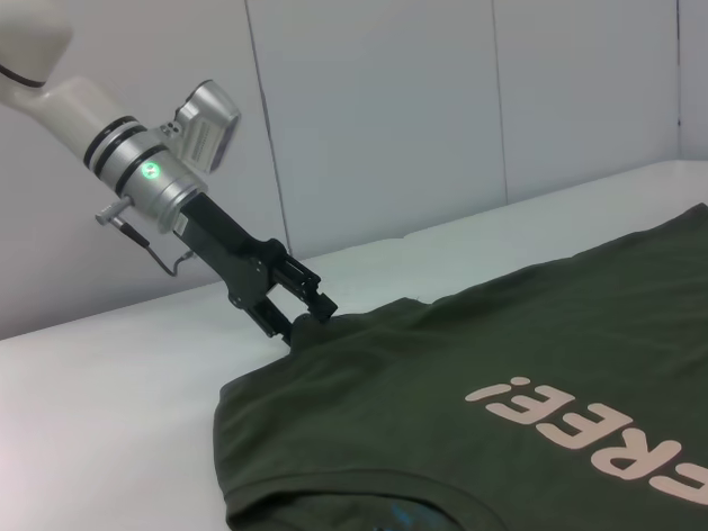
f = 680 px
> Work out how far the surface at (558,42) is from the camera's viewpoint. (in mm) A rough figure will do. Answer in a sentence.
Its depth is about 1102 millimetres.
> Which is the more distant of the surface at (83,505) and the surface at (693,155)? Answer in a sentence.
The farther one is the surface at (693,155).
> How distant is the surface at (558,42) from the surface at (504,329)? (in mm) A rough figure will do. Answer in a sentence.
My estimate is 697 millimetres.
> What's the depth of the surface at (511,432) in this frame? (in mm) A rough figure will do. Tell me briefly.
414 millimetres, roughly.
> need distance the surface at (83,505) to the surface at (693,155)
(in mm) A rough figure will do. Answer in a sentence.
I'd say 1160 millimetres.
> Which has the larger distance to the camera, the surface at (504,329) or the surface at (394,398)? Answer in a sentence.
The surface at (504,329) is more distant.
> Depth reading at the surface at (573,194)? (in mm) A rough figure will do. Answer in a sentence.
I'd estimate 1093 millimetres.
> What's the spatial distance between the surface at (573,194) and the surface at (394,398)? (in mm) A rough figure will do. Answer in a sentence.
I'd say 724 millimetres.
